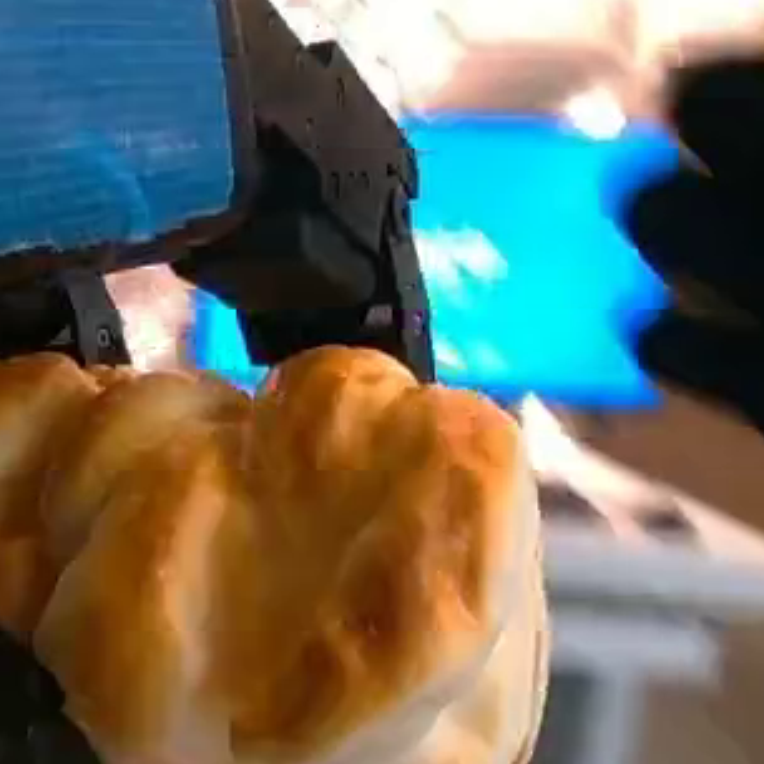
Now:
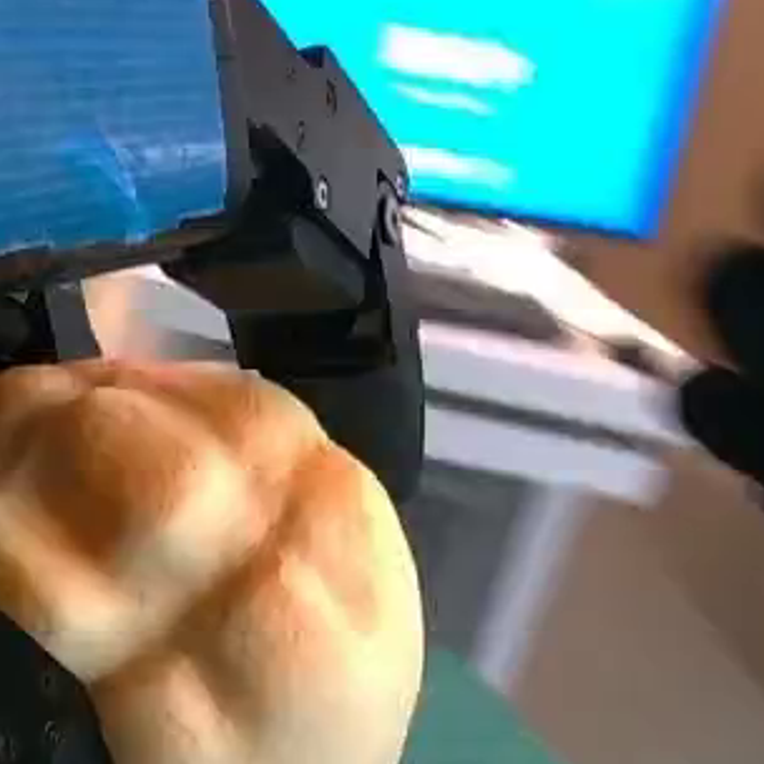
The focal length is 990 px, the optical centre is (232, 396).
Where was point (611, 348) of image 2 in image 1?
[647, 521]
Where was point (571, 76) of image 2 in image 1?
[560, 259]
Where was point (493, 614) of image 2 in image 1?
out of view
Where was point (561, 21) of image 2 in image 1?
[541, 210]
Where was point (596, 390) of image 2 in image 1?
[640, 562]
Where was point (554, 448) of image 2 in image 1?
[607, 630]
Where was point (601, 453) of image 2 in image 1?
[659, 630]
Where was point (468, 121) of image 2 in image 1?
[466, 312]
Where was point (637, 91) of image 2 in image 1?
[626, 266]
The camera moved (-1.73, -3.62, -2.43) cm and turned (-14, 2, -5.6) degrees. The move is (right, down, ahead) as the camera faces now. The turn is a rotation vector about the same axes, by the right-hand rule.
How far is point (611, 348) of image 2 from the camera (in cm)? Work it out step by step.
Match in image 1: (647, 521)
Lens distortion: small
Without the rotation = (647, 521) rotated by (14, -2, 5.6) degrees = (603, 316)
Disparity in y = 316 - 348 = -32 px
Pixels from centre = 316 - 396 = -80 px
Depth = (focal length · move down - pixels from centre · move ahead) / disparity = (990 · (-3.62) - (-80) · (-2.43)) / (-32) = (-3583.8 - 194.4) / (-32) = -3778.2 / (-32) = 118.1 cm
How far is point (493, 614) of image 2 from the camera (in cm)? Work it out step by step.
Match in image 1: out of view, so can't triangulate
Depth ≈ 127.7 cm
